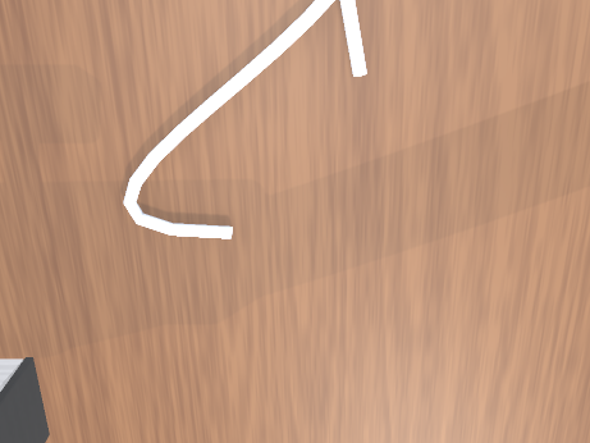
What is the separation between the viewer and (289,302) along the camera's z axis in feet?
1.113

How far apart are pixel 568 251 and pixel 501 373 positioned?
82 millimetres

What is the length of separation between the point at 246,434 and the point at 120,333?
0.102 m

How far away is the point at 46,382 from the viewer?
360 mm

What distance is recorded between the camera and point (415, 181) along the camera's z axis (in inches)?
12.34

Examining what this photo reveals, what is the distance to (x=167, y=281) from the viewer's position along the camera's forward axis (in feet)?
1.098

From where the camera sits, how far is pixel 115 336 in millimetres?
348

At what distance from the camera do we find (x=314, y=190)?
0.315m

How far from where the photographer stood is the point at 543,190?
0.315 metres

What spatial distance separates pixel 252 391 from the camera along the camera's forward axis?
0.361 m

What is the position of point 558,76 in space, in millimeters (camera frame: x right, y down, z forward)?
(125, -69, 295)

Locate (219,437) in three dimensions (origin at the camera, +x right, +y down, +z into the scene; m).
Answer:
(-0.048, 0.137, 0.374)

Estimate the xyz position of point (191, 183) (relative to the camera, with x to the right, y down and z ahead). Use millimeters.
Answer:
(-54, -19, 314)

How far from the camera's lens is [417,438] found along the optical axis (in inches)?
14.70
